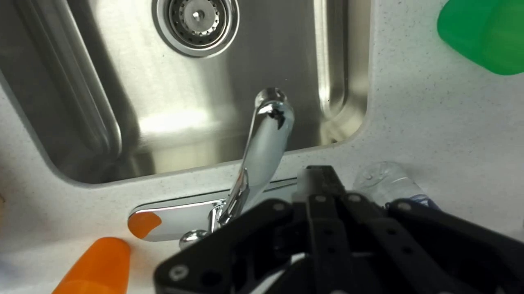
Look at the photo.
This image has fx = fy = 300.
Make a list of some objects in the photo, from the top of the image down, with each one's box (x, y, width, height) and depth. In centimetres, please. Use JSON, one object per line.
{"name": "stainless steel sink", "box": [0, 0, 370, 183], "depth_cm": 44.7}
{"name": "metal sink strainer", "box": [154, 0, 85, 57], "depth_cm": 45.3}
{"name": "green plastic cup", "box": [437, 0, 87, 75], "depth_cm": 23.6}
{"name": "clear plastic bottle", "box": [353, 161, 86, 48], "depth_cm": 37.3}
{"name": "orange plastic cup", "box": [52, 237, 79, 57], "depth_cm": 35.3}

